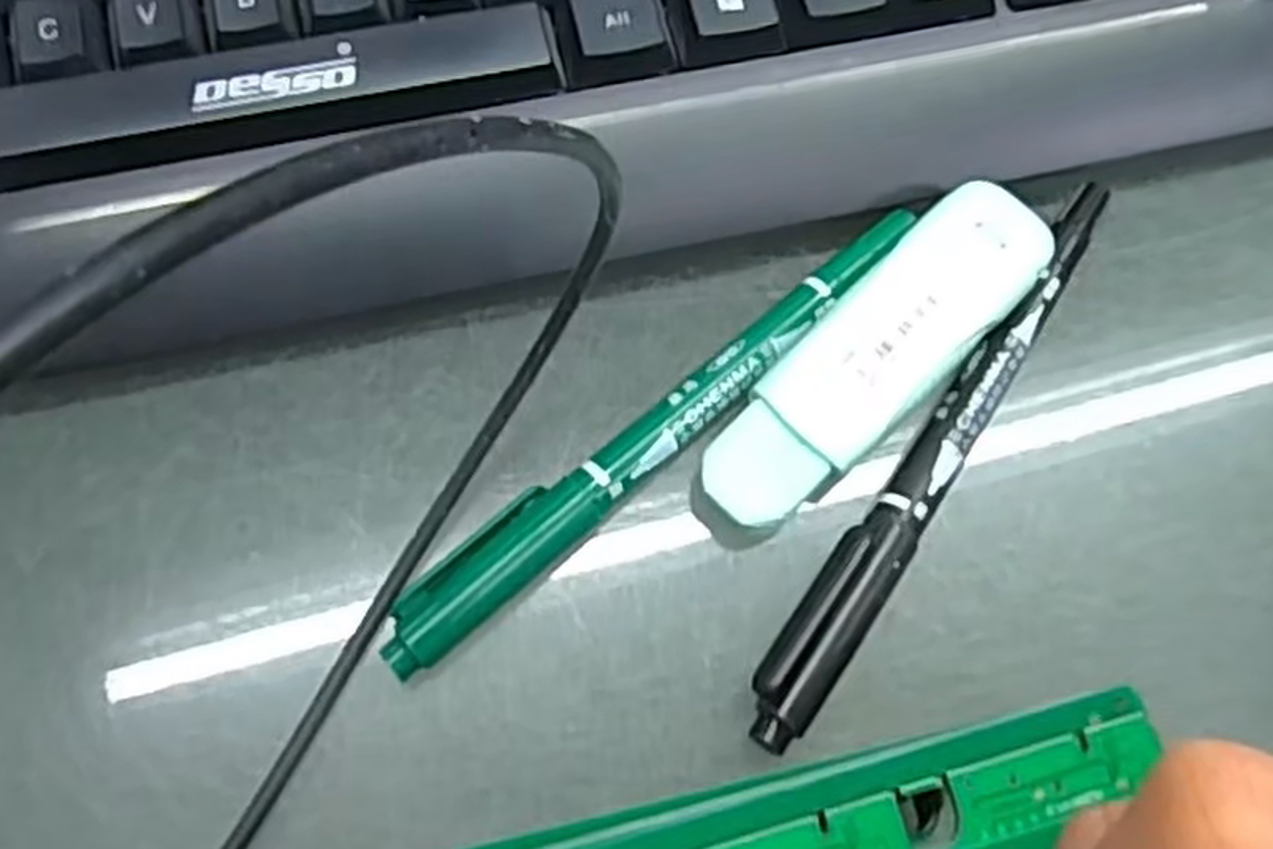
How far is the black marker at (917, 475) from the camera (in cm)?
22.2
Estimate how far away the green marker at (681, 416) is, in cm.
22.0
